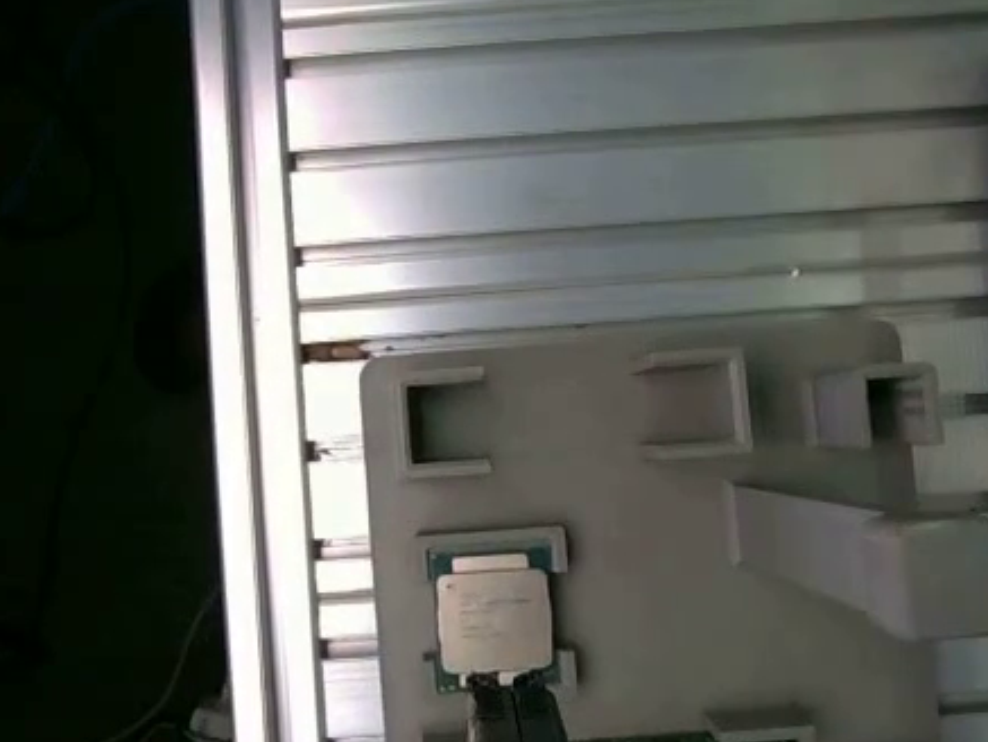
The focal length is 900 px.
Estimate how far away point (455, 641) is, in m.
0.341
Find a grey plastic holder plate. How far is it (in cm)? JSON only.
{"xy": [681, 634], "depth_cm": 35.2}
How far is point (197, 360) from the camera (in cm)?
119.0
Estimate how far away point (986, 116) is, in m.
0.366
